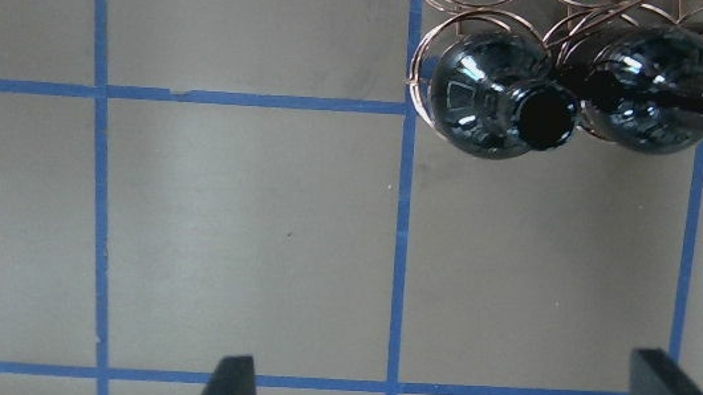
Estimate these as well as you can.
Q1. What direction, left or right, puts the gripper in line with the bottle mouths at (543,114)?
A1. Right, judging by the image.

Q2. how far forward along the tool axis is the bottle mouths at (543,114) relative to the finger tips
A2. Close to 8.9 cm.

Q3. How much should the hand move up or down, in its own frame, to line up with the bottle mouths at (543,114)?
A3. Shift 6.1 cm up.

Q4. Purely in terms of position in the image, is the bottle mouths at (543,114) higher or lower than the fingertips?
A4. In the image, the bottle mouths at (543,114) appears higher than the fingertips.

